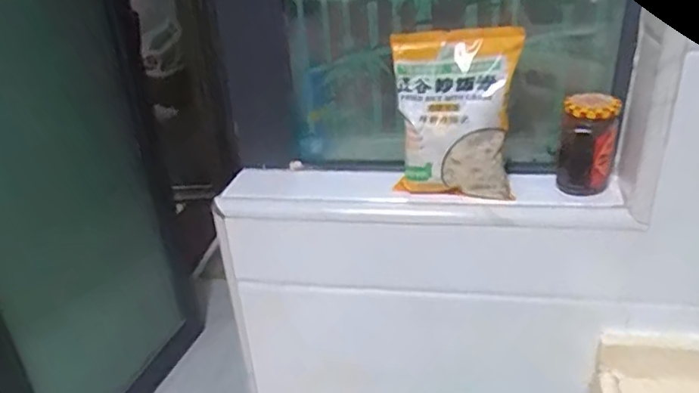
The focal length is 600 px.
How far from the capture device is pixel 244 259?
789mm

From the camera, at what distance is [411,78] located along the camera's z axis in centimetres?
71.6

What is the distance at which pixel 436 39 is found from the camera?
71.0cm

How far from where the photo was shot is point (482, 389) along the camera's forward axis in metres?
0.915

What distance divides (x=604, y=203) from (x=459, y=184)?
0.575 feet

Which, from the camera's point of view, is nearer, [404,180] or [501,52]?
[501,52]

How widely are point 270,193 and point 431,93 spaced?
24.6 centimetres

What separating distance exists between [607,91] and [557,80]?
0.059m

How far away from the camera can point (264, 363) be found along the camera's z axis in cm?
93.2

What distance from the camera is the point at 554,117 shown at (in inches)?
30.28

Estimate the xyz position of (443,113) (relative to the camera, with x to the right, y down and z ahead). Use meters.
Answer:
(0.110, -0.096, 0.696)

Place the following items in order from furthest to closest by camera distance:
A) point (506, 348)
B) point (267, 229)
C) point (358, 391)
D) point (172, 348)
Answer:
1. point (172, 348)
2. point (358, 391)
3. point (506, 348)
4. point (267, 229)

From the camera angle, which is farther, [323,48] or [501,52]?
[323,48]

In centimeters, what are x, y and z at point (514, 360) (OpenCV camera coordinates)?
(23.7, 23.5, 85.9)

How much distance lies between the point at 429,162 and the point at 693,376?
0.421m

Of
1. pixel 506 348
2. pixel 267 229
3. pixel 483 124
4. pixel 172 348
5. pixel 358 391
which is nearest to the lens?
pixel 483 124

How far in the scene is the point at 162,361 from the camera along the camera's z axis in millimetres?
2052

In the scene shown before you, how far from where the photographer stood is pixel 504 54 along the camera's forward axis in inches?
26.75

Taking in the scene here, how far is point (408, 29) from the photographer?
724 millimetres

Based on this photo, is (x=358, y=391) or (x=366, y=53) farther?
(x=358, y=391)

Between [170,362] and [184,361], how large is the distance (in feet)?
0.174

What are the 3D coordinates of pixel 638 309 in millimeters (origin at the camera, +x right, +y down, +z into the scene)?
(357, 139, 738)

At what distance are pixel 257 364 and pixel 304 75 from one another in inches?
17.82
